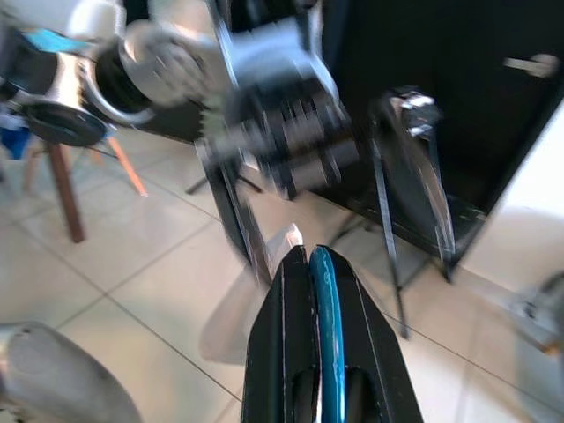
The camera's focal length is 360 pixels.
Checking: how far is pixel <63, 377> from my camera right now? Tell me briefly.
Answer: The depth is 32.9 cm.
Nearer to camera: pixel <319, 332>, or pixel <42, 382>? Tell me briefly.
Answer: That would be pixel <319, 332>.
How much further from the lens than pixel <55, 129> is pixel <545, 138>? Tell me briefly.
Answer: Just about 70.7 cm.
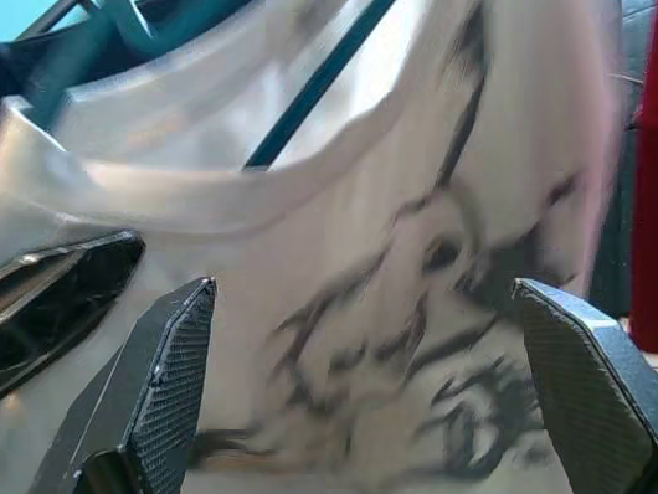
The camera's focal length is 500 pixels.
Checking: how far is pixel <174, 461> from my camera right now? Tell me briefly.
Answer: The depth is 8.2 cm.
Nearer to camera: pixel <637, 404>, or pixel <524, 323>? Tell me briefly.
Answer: That would be pixel <637, 404>.
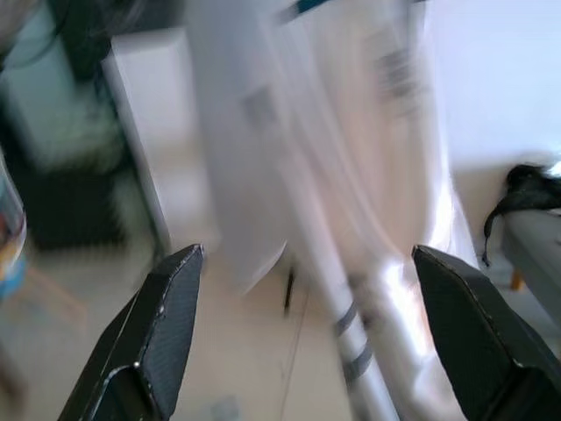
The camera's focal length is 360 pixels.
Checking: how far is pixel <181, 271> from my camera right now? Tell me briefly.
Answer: The depth is 9.0 cm.
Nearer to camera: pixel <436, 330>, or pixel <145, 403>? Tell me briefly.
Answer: That would be pixel <145, 403>.
